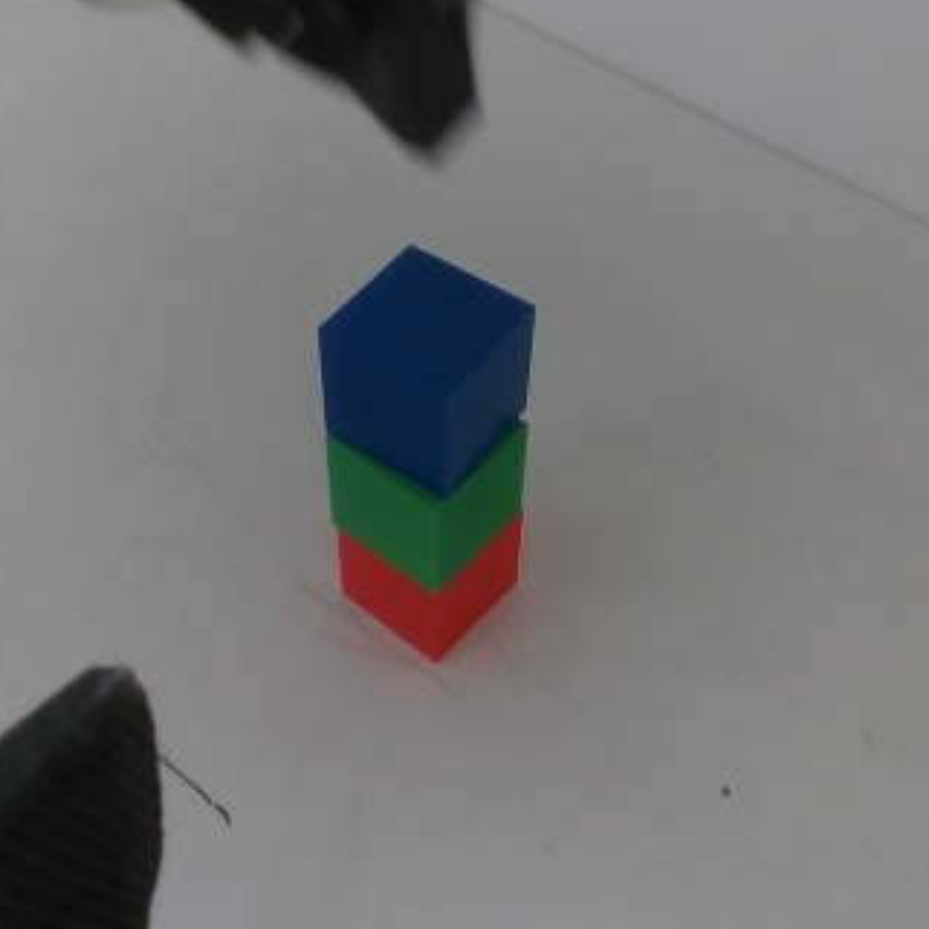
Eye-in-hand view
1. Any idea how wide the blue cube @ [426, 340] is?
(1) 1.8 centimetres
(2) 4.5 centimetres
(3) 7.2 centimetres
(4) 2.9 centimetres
(3)
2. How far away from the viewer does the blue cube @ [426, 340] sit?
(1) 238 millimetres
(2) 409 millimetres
(2)
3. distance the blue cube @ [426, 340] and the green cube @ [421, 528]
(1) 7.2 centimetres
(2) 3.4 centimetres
(1)
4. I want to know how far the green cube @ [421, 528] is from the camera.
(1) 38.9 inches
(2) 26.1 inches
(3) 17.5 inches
(3)
